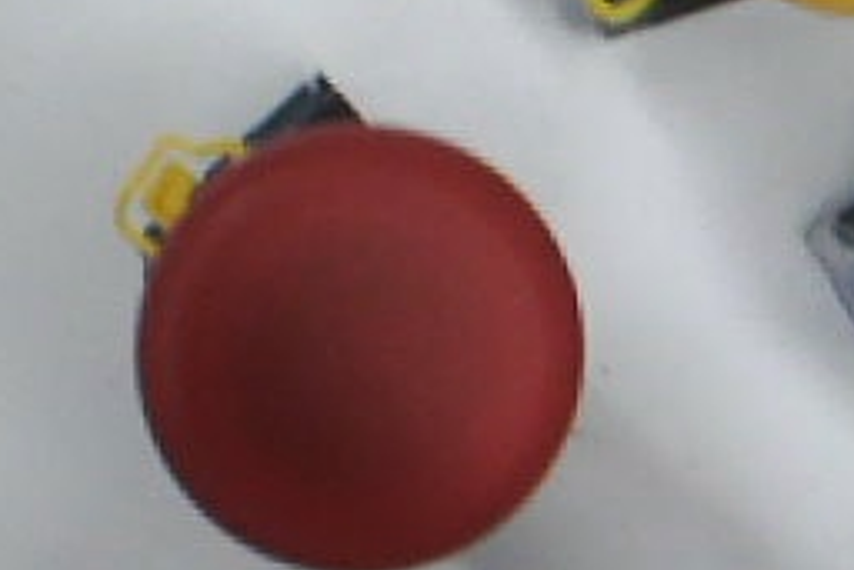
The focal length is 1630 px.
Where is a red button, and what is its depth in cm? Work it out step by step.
Location: (361, 308)
Opposite edges: (203, 193), (514, 504)
Span in the image = √((514 - 203)² + (504 - 193)²) = 440 px
Physical span ≈ 3.7 cm
Depth = focal length · physical span / span in the image = 1630 · 3.7 / 440 = 13.7 cm
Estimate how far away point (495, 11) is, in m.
0.208
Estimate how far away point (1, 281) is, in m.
0.209
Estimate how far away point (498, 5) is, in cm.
20.8
